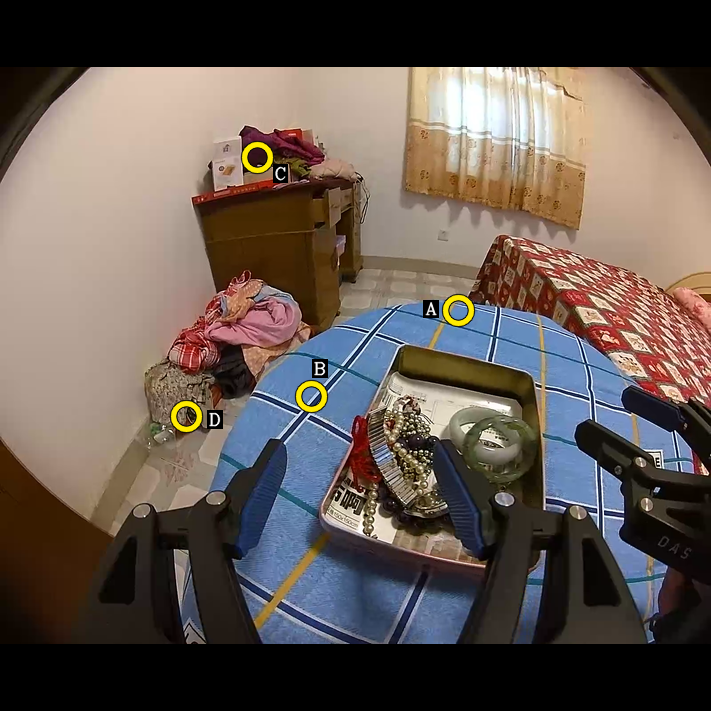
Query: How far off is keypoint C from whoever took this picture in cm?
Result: Approximately 90.9 centimeters
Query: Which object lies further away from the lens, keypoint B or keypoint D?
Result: Keypoint D
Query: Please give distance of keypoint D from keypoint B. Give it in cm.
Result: Approximately 88.4 centimeters
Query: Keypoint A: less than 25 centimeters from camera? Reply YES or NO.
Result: NO
